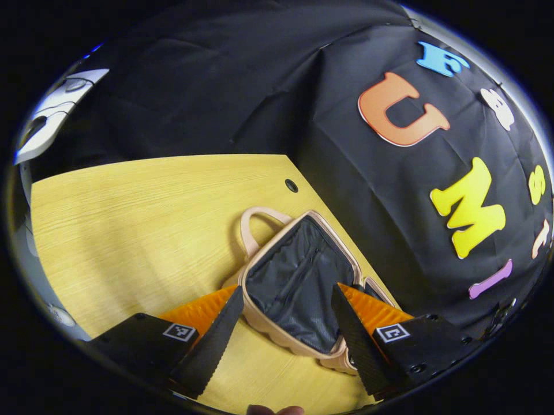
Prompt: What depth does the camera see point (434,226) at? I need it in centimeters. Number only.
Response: 44.6

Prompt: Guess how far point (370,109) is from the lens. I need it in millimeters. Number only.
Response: 443

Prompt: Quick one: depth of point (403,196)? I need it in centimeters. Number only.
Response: 48.1

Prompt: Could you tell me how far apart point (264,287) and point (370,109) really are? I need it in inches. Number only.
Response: 23.7

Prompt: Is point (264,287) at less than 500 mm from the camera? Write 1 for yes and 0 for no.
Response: 1

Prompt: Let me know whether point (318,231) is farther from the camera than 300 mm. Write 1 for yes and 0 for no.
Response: 1

